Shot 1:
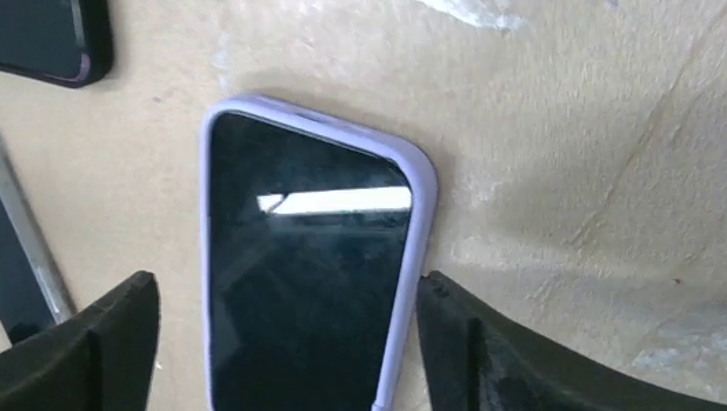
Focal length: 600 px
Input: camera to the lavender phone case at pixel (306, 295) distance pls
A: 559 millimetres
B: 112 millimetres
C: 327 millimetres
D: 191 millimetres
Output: D
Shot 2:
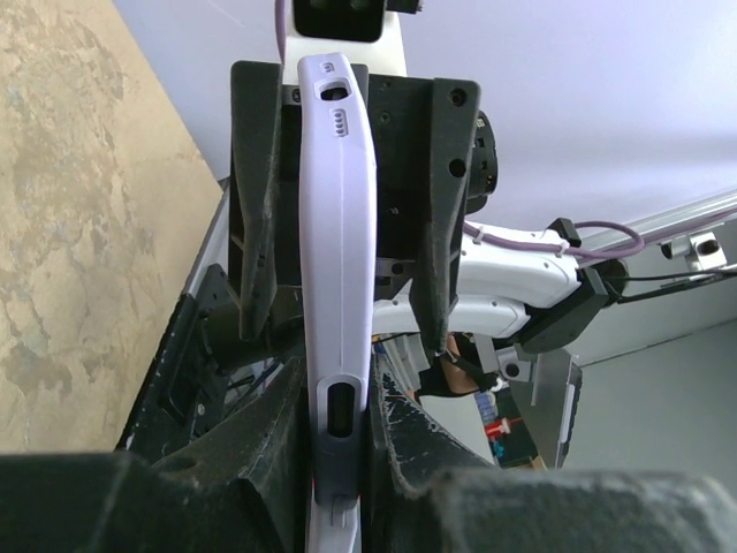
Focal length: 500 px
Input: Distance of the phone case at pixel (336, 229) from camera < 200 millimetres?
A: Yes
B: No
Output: A
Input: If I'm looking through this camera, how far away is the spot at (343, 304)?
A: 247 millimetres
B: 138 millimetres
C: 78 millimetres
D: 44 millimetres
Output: C
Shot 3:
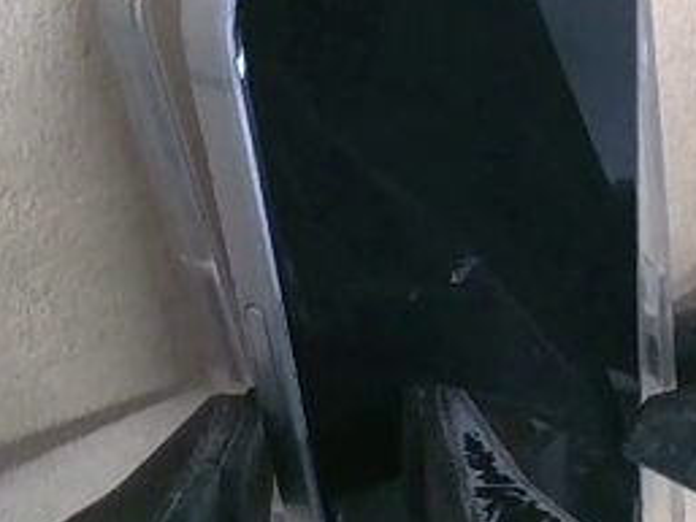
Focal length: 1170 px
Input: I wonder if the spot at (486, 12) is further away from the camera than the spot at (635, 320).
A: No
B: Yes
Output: A
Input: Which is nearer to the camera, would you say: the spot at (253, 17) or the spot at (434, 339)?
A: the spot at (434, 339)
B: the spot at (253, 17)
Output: B
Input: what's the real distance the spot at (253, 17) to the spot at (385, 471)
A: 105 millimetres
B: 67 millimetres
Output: B
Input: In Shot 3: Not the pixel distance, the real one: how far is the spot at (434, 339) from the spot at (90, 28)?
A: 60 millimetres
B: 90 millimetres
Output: A
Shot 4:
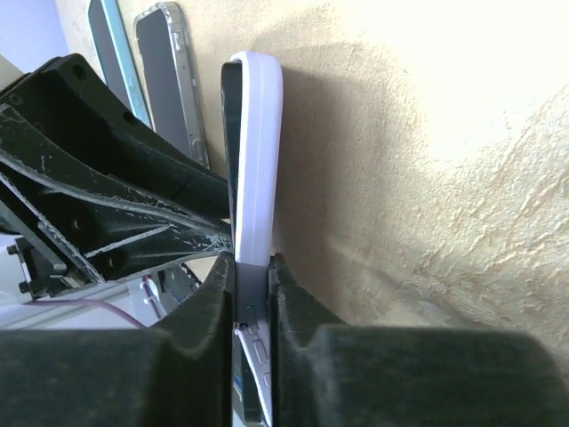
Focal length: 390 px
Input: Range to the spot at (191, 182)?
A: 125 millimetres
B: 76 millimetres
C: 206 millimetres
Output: C
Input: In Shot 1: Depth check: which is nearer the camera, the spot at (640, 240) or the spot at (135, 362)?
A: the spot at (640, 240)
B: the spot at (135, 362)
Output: B
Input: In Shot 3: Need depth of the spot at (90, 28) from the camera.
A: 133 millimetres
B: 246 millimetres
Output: A
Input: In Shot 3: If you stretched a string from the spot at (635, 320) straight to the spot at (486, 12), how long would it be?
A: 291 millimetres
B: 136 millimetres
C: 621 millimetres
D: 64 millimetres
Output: D
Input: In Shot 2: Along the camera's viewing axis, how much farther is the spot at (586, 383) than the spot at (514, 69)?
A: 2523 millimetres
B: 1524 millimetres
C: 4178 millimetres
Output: A
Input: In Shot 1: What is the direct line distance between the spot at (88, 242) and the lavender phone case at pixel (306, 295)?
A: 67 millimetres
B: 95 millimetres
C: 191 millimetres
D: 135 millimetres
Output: D
